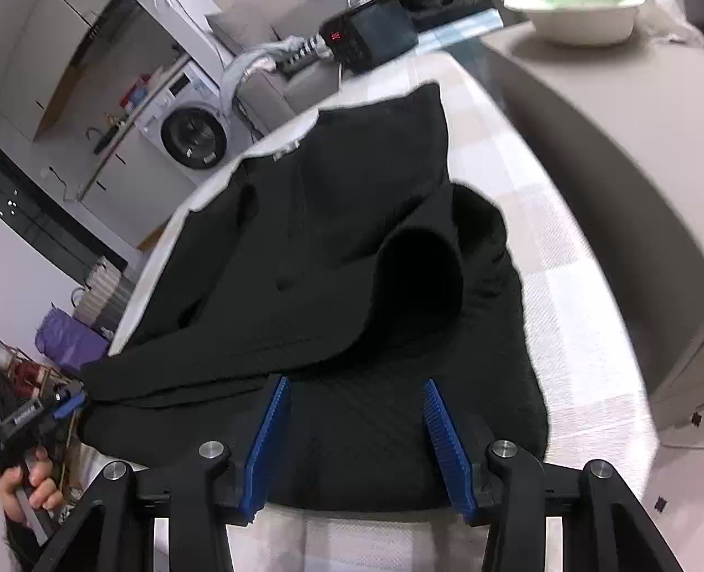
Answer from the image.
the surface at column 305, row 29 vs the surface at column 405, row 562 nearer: The surface at column 405, row 562
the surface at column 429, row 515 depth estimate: 12.6 cm
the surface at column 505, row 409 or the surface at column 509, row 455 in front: The surface at column 509, row 455
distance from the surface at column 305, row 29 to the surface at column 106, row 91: 204.6 cm
